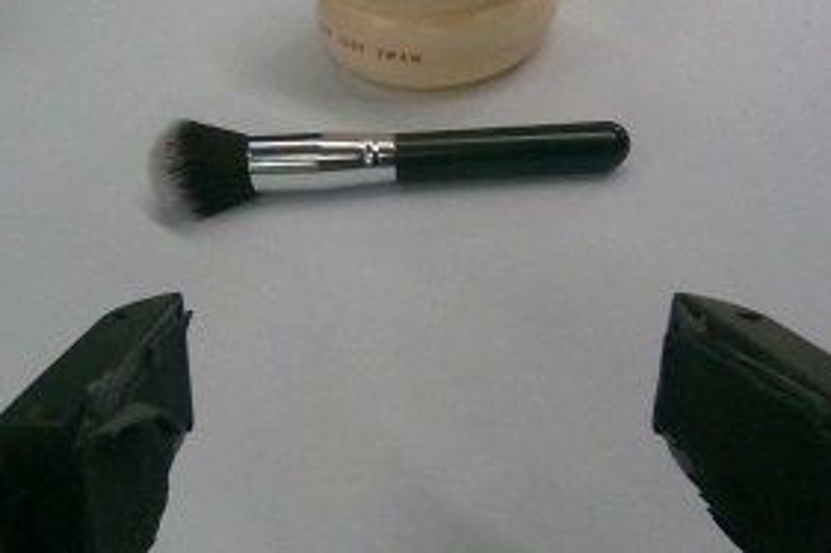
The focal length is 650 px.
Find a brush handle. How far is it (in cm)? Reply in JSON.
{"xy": [545, 149], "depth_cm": 21.6}
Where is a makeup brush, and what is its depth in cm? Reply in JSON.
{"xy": [217, 164], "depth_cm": 22.2}
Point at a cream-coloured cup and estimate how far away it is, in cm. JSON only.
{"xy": [409, 48], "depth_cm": 24.4}
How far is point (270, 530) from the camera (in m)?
0.158
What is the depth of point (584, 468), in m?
0.159
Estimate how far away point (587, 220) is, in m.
0.211
